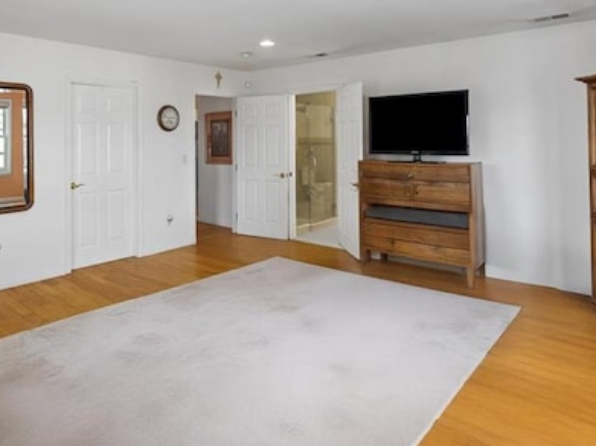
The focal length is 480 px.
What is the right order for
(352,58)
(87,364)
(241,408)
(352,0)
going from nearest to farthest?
(241,408) → (87,364) → (352,0) → (352,58)

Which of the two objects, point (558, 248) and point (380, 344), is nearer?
point (380, 344)

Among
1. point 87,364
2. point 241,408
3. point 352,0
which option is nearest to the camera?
point 241,408

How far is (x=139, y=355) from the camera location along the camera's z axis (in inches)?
116

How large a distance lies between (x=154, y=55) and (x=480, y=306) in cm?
436

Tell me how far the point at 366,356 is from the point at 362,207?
2.58 metres

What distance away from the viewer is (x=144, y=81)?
216 inches

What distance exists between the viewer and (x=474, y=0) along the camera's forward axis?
3.66 m

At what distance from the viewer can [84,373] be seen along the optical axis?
105 inches

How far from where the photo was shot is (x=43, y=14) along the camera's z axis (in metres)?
3.60

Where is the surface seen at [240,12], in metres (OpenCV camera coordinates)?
(-0.47, -1.68, 3.75)

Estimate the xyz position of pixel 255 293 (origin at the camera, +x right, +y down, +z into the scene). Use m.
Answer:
(-0.40, 0.63, 4.30)

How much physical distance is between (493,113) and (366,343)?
290 centimetres

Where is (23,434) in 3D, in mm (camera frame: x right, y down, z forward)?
(-1253, 966, 2071)

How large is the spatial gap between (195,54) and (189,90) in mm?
777

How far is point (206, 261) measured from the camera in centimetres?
549

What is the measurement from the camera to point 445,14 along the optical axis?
13.2 feet

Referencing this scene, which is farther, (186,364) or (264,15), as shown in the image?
(264,15)

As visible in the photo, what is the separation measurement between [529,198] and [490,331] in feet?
5.94

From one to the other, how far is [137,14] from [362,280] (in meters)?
3.13

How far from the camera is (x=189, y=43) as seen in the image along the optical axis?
4.81 metres

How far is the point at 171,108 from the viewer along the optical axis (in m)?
5.85

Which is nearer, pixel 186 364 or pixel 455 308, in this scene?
pixel 186 364
